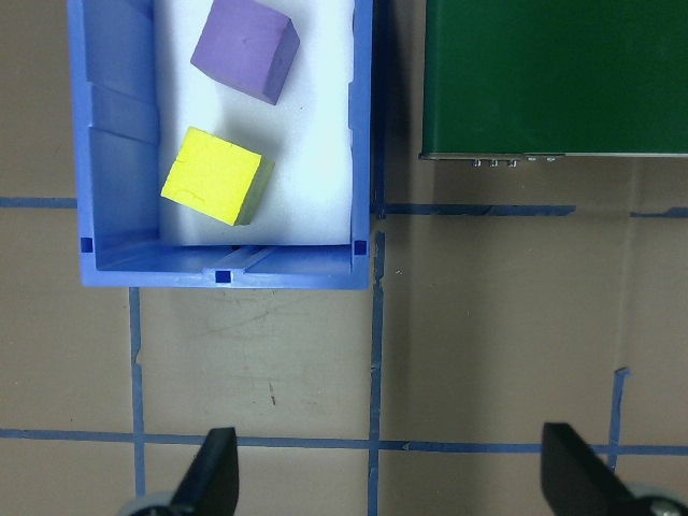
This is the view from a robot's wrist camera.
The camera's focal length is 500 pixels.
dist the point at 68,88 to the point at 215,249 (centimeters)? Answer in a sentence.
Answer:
The 3D distance between the point at 68,88 and the point at 215,249 comes to 21.0 cm.
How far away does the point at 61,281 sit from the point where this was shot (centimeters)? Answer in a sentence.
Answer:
The distance between the lens and the point at 61,281 is 48.9 cm.
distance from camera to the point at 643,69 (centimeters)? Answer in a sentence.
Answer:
The distance between the lens and the point at 643,69 is 37.6 cm.
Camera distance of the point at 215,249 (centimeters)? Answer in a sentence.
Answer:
Measured from the camera, the point at 215,249 is 44.3 cm away.
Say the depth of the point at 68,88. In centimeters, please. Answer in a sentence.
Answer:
The point at 68,88 is at a depth of 46.5 cm.
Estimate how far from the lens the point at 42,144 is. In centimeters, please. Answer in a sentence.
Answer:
Looking through the camera, the point at 42,144 is about 47.2 cm away.
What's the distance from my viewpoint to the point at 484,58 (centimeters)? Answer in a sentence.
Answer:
In this image, the depth of the point at 484,58 is roughly 38.0 cm.
